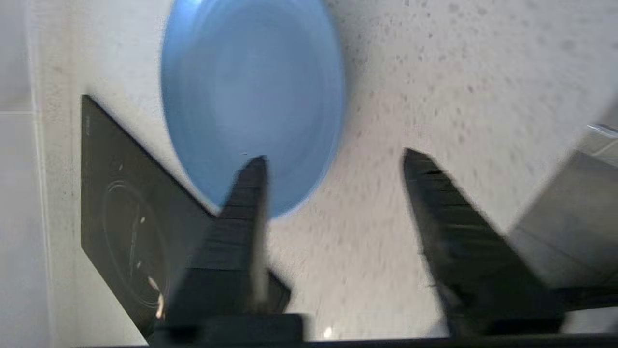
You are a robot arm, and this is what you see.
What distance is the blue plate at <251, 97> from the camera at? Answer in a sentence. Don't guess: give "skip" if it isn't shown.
The camera is 25.7 cm from the blue plate at <251, 97>.
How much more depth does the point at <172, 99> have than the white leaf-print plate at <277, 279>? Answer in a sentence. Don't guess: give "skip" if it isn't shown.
skip
